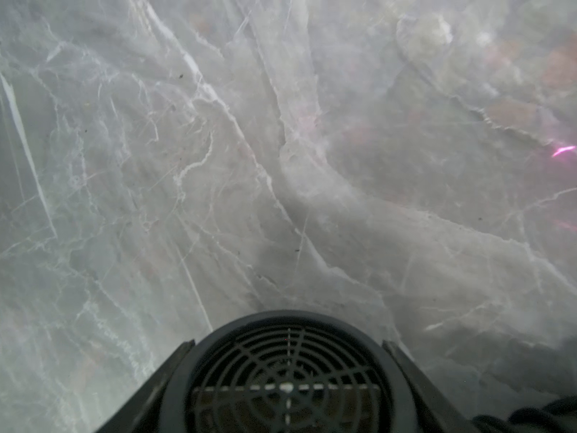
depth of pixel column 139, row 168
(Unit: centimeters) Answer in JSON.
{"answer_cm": 16.6}

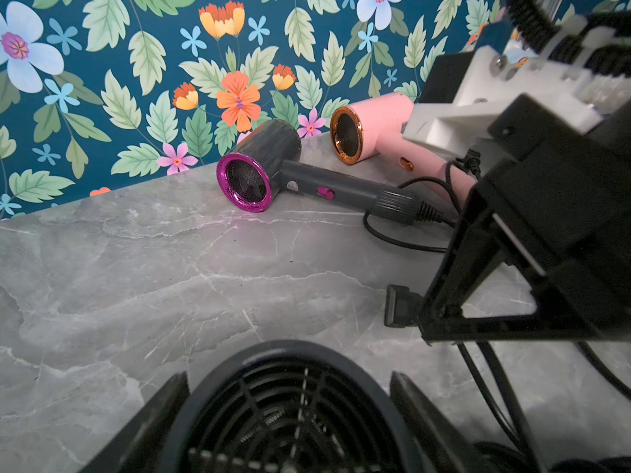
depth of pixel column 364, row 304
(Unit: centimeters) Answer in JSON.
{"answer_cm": 24.4}

